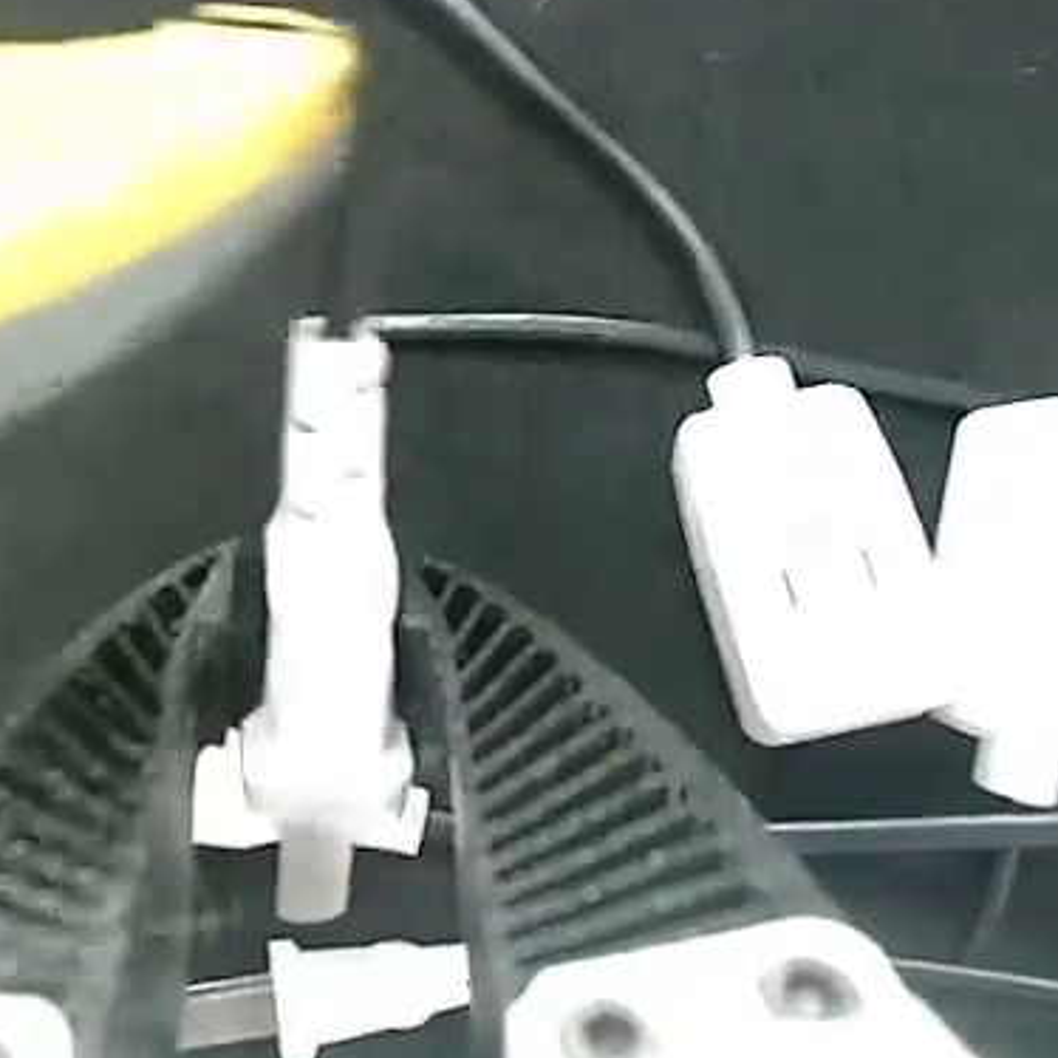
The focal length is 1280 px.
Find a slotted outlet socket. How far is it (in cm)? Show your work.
Position in the image: (807, 561)
Edges: (757, 356), (856, 728)
Size in pixels = √((856 − 757)² + (728 − 356)²) = 385 px
Real size ≈ 5.7 cm
Distance from the camera = focal length × real size ÷ size in pixels = 1280 × 5.7 ÷ 385 = 19.0 cm
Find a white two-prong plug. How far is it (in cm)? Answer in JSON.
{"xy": [318, 691], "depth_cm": 12.0}
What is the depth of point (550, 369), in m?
0.216
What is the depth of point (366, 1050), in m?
0.189
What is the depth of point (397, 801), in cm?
12.3
